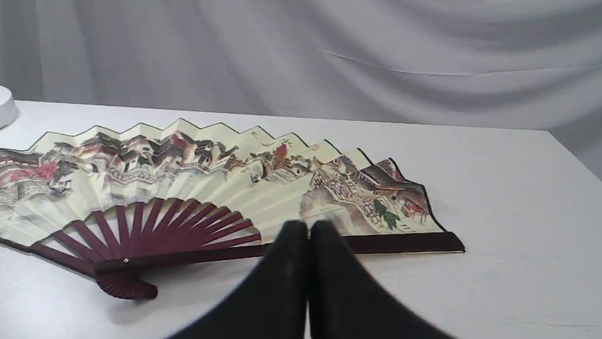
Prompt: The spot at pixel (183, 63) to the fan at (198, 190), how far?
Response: around 96.3 centimetres

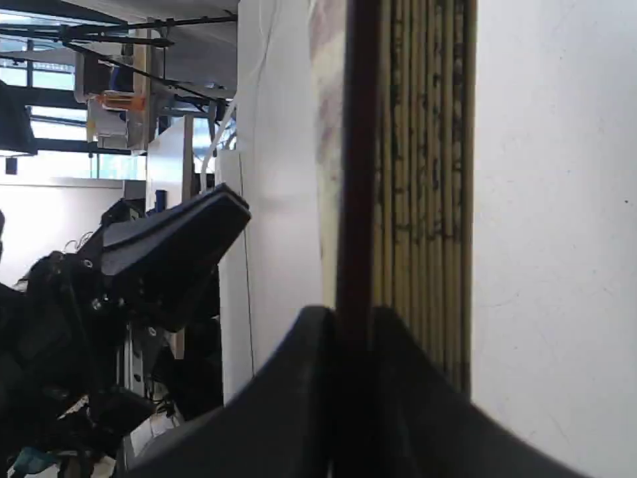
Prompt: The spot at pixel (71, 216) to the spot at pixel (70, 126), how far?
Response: around 71.8 centimetres

